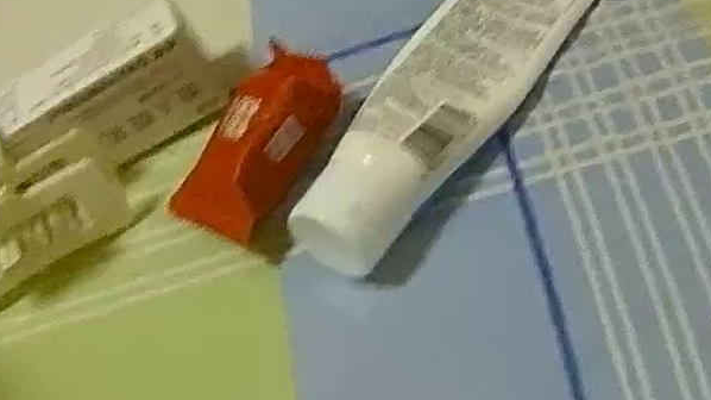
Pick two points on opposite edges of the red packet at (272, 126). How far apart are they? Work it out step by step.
Physical size ≈ 6.3 cm
Endpoints: (212, 232), (312, 58)
Apparent size = √((312 - 212)² + (232 - 58)²) = 201 px
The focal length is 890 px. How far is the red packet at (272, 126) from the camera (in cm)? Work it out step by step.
Distance from the camera = focal length · physical size / apparent size = 890 · 6.3 / 201 = 27.9 cm
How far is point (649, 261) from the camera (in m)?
0.233
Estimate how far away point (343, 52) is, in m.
0.307
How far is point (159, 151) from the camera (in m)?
0.315
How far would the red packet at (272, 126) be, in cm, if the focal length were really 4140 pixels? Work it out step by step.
Distance from the camera = focal length · physical size / apparent size = 4140 · 6.3 / 201 = 129.8 cm
